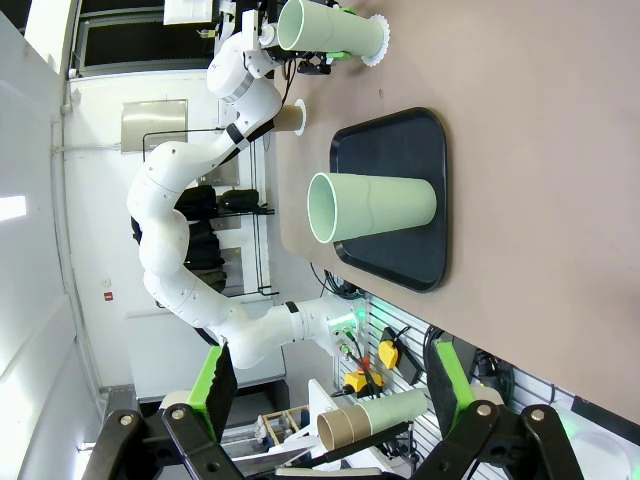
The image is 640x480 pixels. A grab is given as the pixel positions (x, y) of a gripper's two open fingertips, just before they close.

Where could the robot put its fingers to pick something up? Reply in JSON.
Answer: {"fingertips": [[348, 170], [349, 244]]}

